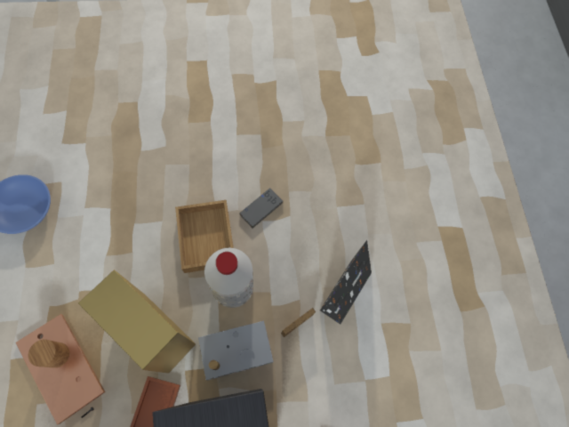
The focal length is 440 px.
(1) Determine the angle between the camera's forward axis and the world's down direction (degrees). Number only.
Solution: 21
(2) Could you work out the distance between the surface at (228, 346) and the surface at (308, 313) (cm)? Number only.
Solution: 14
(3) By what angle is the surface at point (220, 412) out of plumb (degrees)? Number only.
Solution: 90
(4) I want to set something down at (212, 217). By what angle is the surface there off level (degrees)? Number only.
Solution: 0
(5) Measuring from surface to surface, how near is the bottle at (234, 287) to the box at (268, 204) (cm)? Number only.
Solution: 7
